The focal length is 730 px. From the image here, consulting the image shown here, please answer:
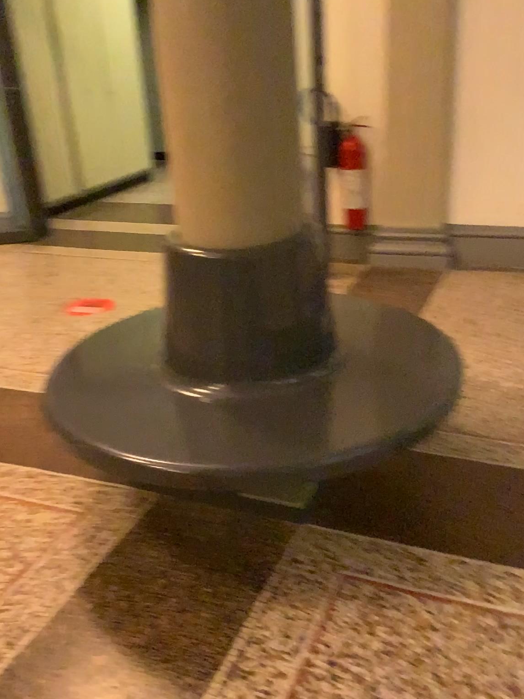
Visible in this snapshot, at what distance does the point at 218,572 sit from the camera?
2.12 meters

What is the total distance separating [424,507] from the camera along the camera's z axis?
2338 mm

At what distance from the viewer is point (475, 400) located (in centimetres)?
296

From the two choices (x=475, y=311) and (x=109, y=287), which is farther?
(x=109, y=287)

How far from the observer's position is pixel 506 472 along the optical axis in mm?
2493

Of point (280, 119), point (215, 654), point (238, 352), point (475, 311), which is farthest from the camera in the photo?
point (475, 311)

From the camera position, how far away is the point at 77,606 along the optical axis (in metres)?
2.02

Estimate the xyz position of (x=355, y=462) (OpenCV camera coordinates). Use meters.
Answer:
(0.24, 0.29, 1.88)

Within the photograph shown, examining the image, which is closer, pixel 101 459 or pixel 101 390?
pixel 101 459

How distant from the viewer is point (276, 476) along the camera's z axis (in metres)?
1.83

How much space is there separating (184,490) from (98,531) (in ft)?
1.98

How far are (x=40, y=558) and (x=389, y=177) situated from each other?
10.9 feet

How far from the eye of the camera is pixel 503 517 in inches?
89.5

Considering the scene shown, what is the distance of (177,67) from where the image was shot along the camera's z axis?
2.02m

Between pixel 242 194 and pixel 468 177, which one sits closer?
pixel 242 194

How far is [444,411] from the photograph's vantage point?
2.07 metres

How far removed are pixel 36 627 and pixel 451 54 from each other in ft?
12.2

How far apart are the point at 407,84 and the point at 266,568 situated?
3.28m

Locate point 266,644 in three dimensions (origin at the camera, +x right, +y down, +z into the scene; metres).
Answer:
(0.01, 0.76, 1.85)

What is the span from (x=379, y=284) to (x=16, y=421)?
2.30 meters

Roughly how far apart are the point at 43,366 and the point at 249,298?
1.86 metres

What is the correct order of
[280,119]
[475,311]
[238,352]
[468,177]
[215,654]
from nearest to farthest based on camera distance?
1. [215,654]
2. [280,119]
3. [238,352]
4. [475,311]
5. [468,177]

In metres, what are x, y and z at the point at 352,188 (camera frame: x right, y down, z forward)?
(0.55, -0.98, 4.46)
